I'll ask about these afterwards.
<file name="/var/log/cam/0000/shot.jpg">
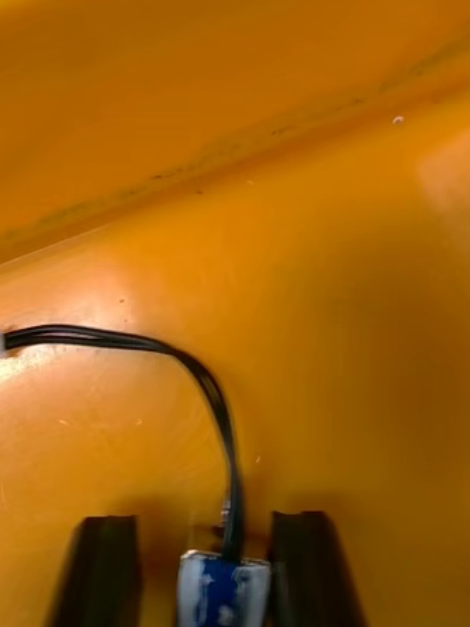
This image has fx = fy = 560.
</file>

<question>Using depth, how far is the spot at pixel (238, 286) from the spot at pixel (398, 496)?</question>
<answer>About 5.2 cm</answer>
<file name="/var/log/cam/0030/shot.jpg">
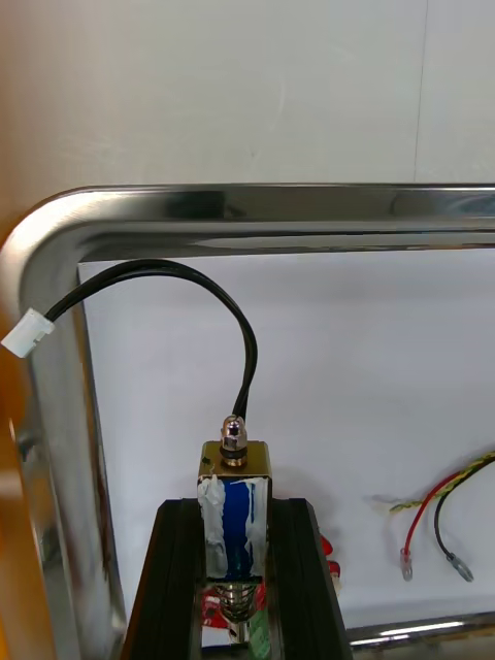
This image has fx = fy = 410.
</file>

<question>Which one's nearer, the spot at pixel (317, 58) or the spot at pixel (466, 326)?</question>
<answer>The spot at pixel (317, 58)</answer>
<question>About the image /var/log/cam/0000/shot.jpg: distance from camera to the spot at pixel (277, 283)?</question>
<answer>About 11.4 cm</answer>
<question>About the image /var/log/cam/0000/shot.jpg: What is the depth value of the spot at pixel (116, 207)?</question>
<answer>About 10.8 cm</answer>
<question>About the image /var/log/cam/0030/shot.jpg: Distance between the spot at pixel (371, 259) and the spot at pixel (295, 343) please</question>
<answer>About 4.8 cm</answer>
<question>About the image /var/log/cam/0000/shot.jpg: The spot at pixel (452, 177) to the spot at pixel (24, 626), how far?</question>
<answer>About 12.4 cm</answer>
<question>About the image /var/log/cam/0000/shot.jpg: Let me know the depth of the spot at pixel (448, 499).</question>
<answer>About 11.3 cm</answer>
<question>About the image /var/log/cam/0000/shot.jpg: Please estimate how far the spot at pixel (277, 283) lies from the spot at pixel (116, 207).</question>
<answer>About 3.6 cm</answer>
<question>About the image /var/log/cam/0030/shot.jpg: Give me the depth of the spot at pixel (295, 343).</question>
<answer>About 17.6 cm</answer>
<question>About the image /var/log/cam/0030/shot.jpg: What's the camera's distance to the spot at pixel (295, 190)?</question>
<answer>About 13.2 cm</answer>
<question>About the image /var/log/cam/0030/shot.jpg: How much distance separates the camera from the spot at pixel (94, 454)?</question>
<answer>About 17.5 cm</answer>
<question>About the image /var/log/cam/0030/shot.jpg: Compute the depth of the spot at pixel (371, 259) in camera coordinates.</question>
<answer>About 17.1 cm</answer>
